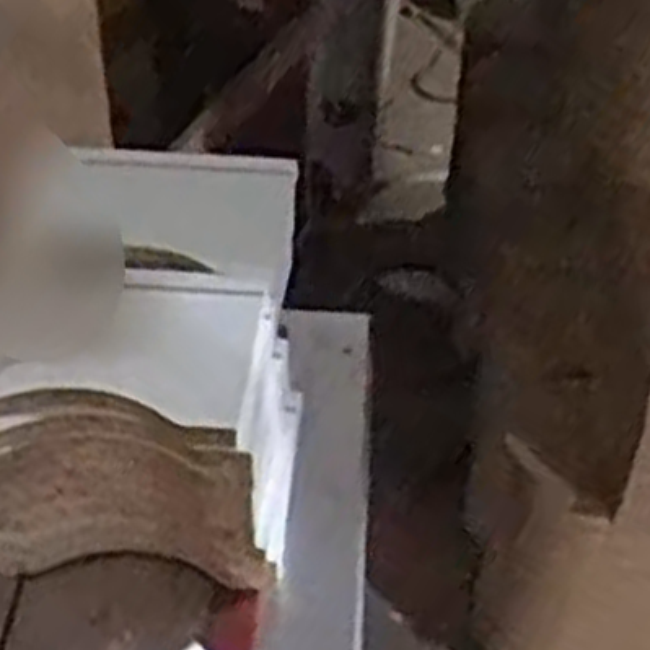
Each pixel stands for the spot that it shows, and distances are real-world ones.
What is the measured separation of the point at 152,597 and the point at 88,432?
0.13 m

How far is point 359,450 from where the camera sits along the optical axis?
97.3 cm

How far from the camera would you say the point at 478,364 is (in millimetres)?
1184

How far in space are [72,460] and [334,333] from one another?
0.29 meters

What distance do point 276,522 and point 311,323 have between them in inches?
9.17

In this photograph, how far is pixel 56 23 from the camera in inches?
57.67

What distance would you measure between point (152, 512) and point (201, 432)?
0.270ft

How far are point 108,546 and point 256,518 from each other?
105 mm

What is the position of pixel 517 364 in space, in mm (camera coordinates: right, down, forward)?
(164, 34, 1099)

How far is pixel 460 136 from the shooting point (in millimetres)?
2761

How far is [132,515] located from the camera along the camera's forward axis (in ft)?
2.54

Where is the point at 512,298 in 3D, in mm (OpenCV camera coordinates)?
(168, -23, 1158)

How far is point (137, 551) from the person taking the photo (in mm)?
792

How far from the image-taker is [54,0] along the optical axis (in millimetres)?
1455

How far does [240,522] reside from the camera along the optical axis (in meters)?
0.76

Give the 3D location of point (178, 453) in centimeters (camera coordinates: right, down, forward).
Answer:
(-8.6, 7.6, 73.5)

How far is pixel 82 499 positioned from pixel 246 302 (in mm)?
162

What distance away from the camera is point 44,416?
2.394 feet
